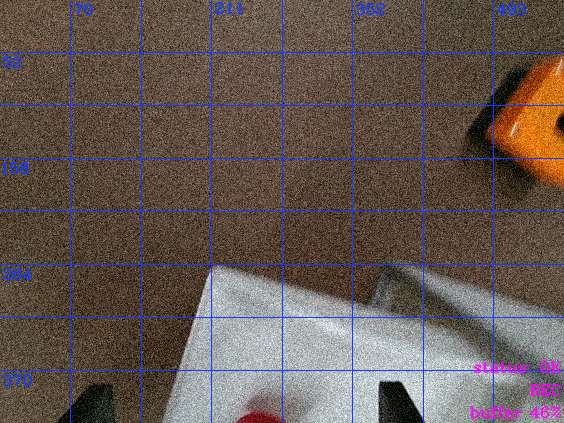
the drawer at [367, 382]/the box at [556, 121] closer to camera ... The drawer.
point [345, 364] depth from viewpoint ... 293 mm.
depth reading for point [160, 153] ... 403 mm.
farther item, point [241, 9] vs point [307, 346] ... Point [241, 9].
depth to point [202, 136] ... 404 mm.
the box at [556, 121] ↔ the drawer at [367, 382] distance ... 263 mm.
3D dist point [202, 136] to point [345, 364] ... 230 mm.
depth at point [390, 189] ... 430 mm.
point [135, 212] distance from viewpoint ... 410 mm.
